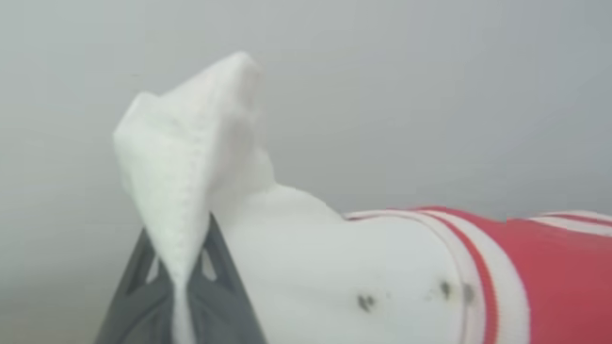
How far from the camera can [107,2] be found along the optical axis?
0.406 meters

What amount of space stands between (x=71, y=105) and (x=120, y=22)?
0.100 m

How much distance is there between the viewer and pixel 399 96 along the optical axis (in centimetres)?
54.9

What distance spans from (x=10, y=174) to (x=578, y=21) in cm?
64.4

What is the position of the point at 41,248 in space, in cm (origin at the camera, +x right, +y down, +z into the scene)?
(-31.7, 9.3, 50.7)

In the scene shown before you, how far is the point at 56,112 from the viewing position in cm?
43.6

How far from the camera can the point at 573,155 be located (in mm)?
670

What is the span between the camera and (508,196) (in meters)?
0.676

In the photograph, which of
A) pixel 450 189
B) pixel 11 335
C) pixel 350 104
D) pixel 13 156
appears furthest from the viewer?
pixel 450 189

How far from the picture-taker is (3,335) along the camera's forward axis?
0.355 meters

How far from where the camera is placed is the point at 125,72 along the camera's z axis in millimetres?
441

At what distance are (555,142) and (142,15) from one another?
1.722ft

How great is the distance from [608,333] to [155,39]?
0.402 meters

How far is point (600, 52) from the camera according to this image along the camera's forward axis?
0.601 meters

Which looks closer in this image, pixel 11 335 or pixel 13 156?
pixel 11 335

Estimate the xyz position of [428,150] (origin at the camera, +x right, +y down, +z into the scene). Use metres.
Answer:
(0.142, -0.025, 0.598)

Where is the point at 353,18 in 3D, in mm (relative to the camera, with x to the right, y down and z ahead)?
(45, -153, 489)

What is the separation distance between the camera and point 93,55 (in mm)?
423

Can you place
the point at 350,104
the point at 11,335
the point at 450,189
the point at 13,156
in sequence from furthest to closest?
the point at 450,189
the point at 350,104
the point at 13,156
the point at 11,335

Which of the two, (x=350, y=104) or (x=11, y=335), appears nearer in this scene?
(x=11, y=335)

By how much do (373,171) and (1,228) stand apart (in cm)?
45.0

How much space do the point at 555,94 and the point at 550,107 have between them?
1.6 centimetres
